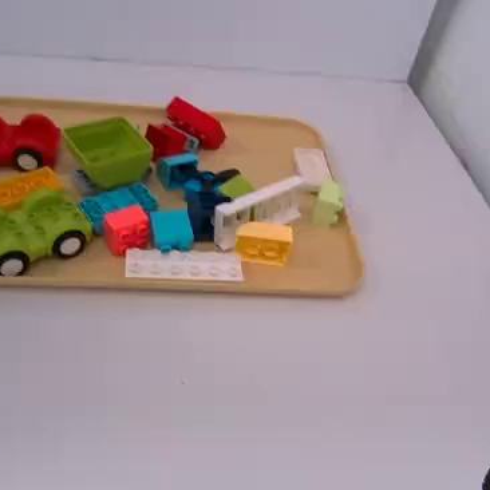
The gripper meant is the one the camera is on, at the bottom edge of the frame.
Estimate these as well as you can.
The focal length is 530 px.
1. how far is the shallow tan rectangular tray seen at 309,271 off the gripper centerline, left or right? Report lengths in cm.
right 6.1 cm
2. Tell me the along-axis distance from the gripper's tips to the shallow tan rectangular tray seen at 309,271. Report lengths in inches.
approximately 13.9 in
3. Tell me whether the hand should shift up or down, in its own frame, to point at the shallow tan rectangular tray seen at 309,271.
down
